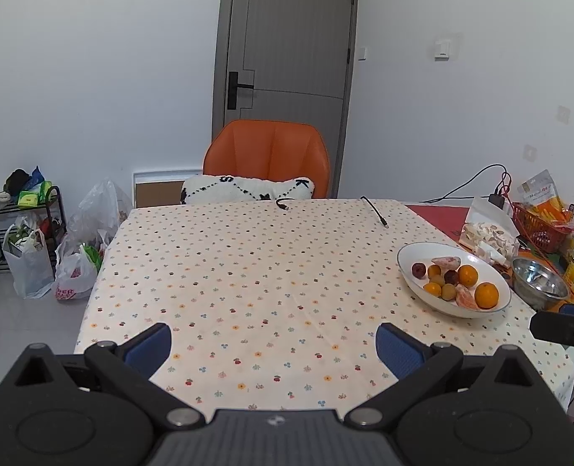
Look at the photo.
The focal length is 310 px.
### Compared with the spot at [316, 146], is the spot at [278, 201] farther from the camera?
Nope

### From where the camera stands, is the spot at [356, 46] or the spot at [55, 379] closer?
The spot at [55, 379]

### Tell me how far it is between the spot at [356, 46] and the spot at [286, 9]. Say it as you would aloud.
Fifty-three centimetres

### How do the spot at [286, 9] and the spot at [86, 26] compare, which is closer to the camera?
The spot at [86, 26]

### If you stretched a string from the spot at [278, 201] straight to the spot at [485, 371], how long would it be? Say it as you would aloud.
Seventy-two centimetres

